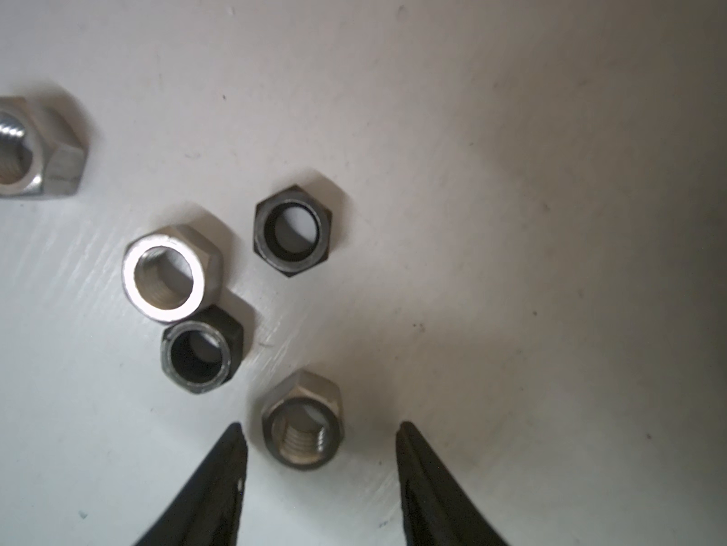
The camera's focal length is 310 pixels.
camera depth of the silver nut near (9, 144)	8.5cm.
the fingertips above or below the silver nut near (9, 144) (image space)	Below.
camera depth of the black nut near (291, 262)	8.2cm.
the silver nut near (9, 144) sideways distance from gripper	8.6cm to the left.
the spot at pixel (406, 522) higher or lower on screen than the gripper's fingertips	Lower.
